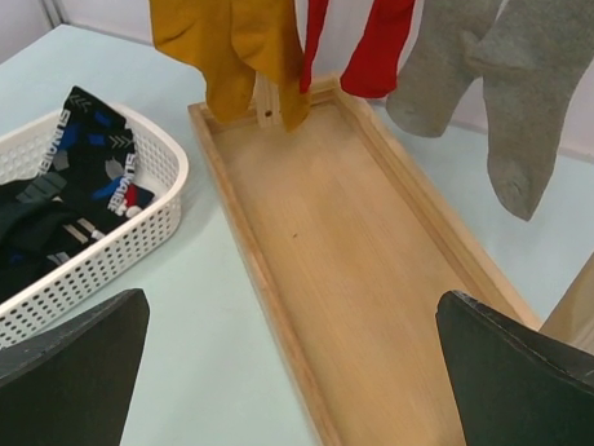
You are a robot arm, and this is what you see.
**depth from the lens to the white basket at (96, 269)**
528 millimetres

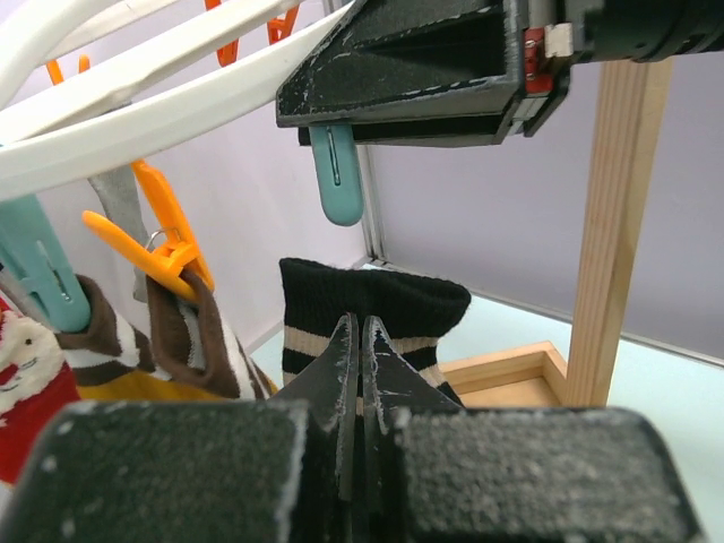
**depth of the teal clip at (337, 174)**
164 millimetres

